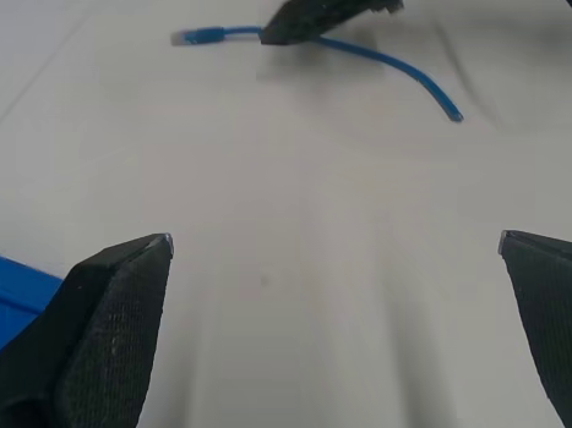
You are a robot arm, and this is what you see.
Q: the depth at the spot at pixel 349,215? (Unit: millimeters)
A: 224
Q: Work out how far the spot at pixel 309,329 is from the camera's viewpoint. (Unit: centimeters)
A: 18.7
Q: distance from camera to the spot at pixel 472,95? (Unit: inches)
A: 10.7
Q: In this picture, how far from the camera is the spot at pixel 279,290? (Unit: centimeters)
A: 20.1
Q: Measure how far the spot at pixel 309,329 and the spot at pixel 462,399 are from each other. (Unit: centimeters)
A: 6.0
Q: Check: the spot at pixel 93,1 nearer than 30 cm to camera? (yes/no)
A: no
